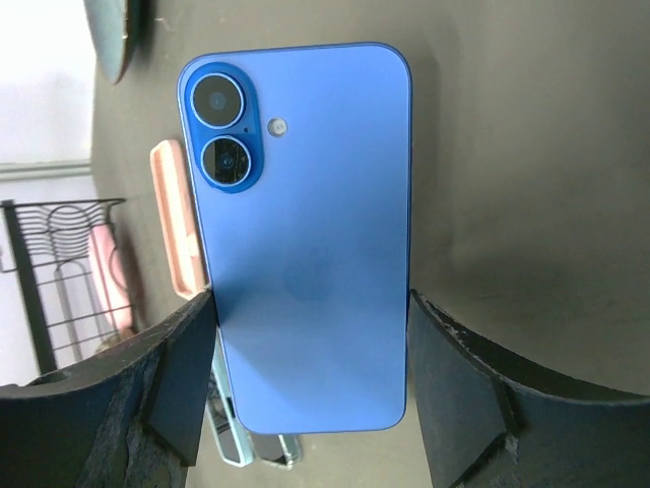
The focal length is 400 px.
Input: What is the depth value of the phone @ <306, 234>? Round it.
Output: 13 centimetres
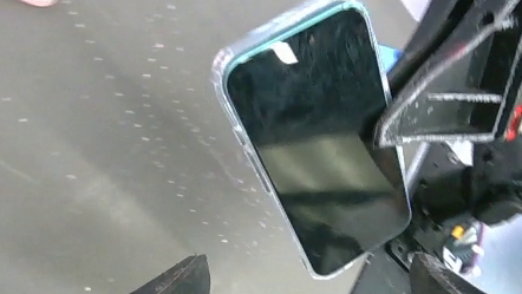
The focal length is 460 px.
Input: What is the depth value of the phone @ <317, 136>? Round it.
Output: 22 centimetres
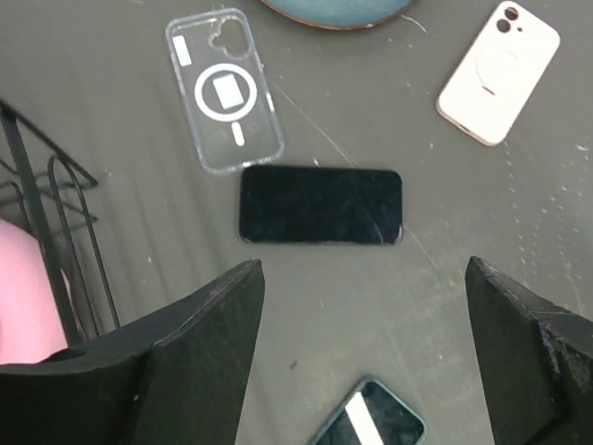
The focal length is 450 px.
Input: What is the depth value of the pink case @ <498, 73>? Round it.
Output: 46 centimetres
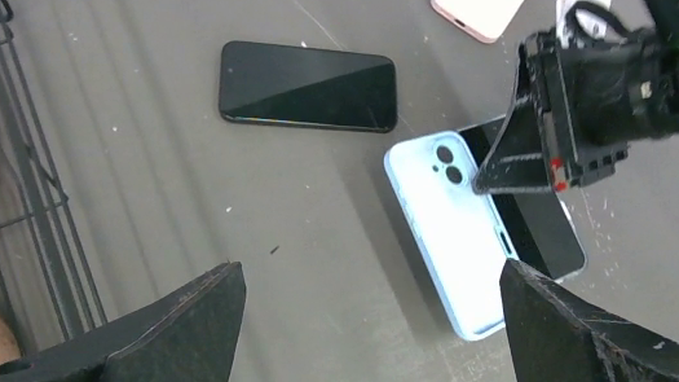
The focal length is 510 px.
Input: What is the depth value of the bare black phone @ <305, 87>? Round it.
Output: 42 centimetres
